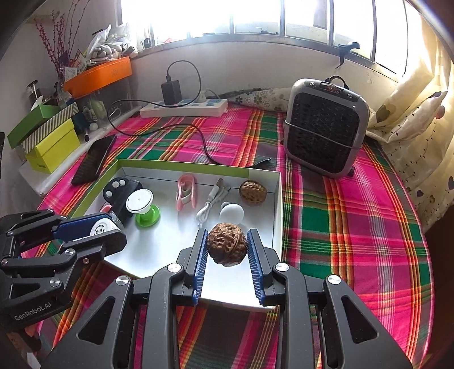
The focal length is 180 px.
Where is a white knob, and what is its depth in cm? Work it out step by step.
Location: (232, 212)
Opposite edges: (220, 211), (244, 216)
Span in the image = √((244 - 220)² + (216 - 211)²) = 25 px
Actual span ≈ 2.5 cm
Distance = focal length × actual span / span in the image = 180 × 2.5 / 25 = 18.0 cm
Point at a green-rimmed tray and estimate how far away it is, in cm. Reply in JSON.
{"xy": [184, 164], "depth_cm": 21.3}
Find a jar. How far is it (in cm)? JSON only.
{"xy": [101, 228], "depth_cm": 11.2}
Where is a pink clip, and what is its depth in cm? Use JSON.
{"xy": [184, 193], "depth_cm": 20.7}
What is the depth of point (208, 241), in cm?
10.8
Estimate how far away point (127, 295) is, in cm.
5.6
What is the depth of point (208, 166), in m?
0.208
